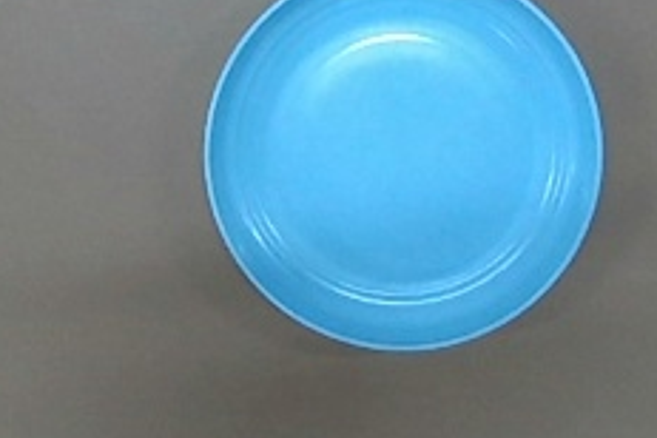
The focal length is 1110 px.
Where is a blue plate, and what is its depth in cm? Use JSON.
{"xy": [402, 140], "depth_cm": 56.5}
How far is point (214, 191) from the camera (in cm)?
55.2
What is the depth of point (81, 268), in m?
0.581
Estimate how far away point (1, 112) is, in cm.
57.5
